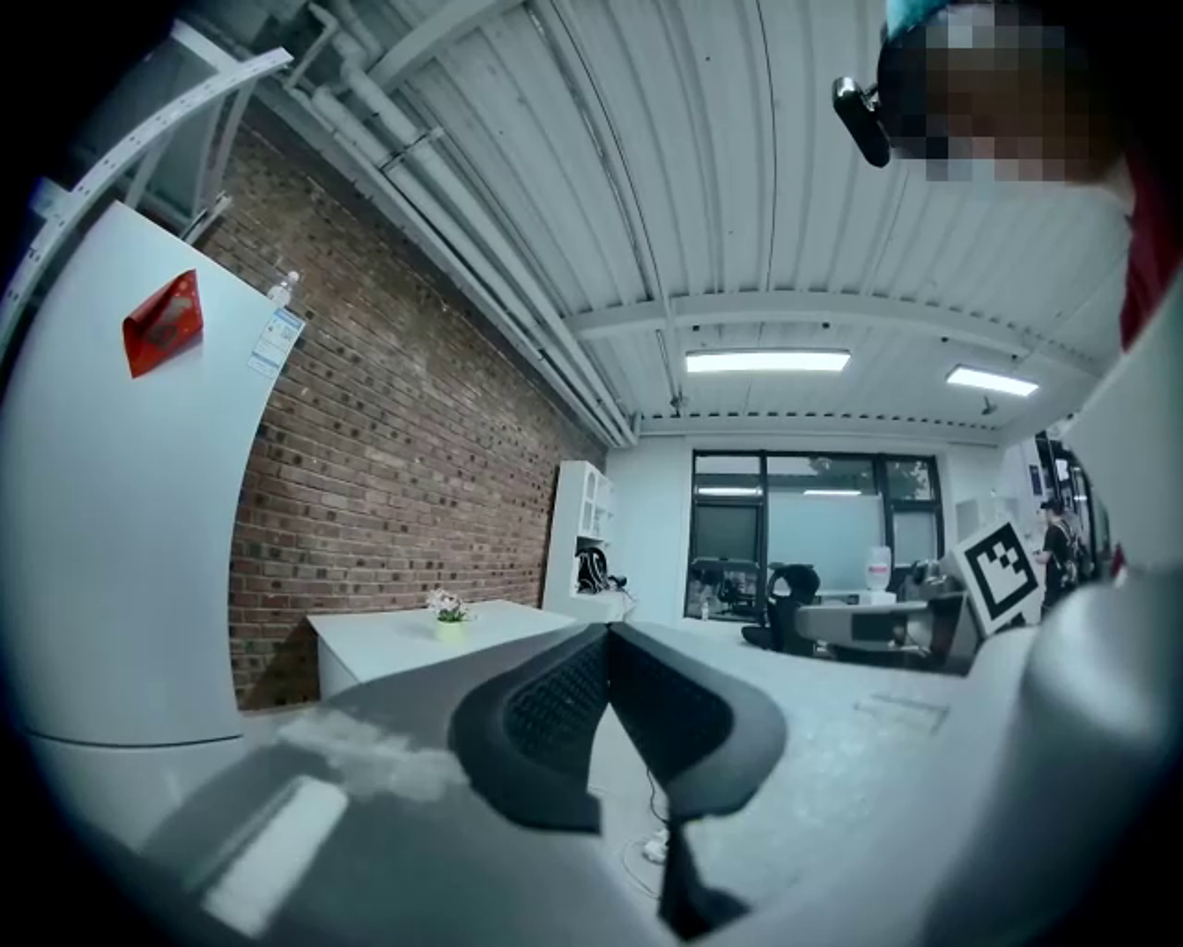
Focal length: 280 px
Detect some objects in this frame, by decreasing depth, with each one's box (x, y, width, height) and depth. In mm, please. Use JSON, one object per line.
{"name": "black backpack", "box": [577, 547, 33, 47], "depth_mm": 2401}
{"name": "white cabinet", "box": [543, 461, 87, 160], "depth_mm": 2312}
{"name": "flower pot", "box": [434, 620, 32, 24], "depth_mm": 891}

